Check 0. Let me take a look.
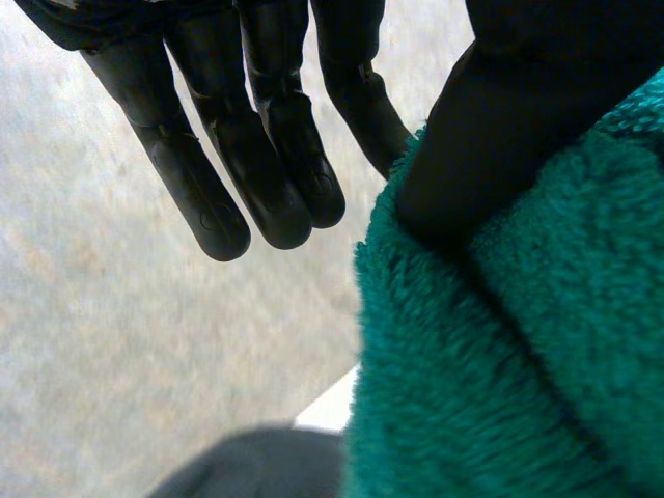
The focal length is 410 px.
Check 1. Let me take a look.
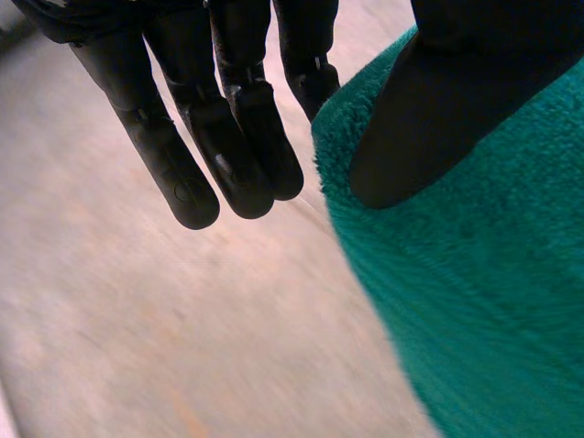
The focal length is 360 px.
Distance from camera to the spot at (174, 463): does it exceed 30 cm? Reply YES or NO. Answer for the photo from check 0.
YES

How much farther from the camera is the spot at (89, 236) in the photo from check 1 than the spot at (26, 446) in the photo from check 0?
13.0 cm

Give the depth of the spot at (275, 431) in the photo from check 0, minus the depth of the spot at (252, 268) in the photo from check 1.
-23.9 cm

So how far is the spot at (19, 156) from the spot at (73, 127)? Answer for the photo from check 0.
8.4 cm

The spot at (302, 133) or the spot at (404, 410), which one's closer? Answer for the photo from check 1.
The spot at (404, 410)

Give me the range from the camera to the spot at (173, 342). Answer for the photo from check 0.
63.4 cm

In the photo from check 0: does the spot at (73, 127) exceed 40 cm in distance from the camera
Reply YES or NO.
YES

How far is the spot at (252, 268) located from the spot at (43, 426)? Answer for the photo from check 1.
40.5 cm

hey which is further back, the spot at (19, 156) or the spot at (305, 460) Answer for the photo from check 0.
The spot at (19, 156)

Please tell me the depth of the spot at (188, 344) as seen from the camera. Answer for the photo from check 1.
56.0 cm

